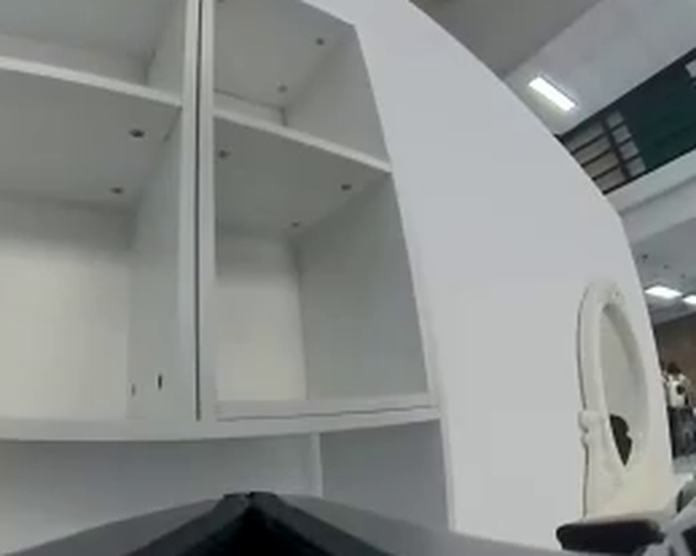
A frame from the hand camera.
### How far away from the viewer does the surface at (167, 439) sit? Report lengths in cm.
Close to 26.4 cm.

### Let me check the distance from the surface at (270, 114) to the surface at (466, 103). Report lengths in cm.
The distance is about 81.4 cm.

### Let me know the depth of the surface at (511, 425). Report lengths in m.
That's 0.908 m.

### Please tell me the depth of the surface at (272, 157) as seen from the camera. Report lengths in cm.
47.0 cm or so.

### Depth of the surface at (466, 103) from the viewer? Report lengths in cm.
131.9 cm, roughly.

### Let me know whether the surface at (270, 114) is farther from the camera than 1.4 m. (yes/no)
no

